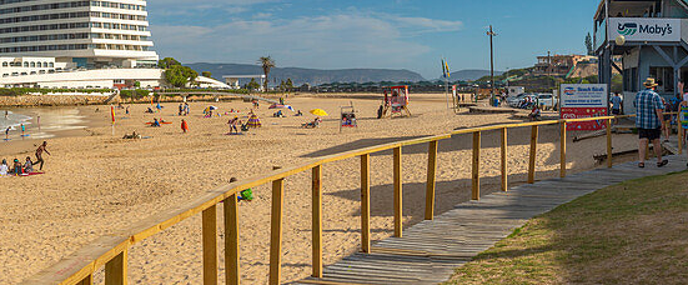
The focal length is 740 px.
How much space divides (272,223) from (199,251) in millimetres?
6007

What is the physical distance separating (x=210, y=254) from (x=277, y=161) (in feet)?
62.6

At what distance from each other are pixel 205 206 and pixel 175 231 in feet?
28.6

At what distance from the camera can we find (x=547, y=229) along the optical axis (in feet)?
25.1

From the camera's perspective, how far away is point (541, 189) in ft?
34.8

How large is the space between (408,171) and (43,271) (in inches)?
624

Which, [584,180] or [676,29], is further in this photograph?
[676,29]

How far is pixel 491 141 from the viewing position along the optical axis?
23009 mm

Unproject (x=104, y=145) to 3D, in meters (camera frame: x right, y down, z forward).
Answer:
(-11.00, 0.15, 32.93)

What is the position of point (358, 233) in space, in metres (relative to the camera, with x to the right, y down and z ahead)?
(0.20, 1.34, 11.04)

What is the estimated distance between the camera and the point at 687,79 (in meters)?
31.9

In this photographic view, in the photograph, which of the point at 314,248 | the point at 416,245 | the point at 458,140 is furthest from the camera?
the point at 458,140

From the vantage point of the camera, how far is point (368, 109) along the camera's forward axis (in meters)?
69.5

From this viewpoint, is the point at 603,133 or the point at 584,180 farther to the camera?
the point at 603,133

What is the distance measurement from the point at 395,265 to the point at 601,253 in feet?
5.47

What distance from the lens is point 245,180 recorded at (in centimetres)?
459

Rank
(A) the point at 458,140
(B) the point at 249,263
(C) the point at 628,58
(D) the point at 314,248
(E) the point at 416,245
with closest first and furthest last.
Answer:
(D) the point at 314,248
(E) the point at 416,245
(B) the point at 249,263
(A) the point at 458,140
(C) the point at 628,58

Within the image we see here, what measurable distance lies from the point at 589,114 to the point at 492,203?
51.7ft

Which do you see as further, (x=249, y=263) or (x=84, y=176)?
(x=84, y=176)

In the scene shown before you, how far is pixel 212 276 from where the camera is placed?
3887 mm

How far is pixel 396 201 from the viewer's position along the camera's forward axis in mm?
7214

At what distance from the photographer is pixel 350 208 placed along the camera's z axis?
531 inches

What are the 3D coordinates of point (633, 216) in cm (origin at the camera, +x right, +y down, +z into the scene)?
(281, 73, 757)
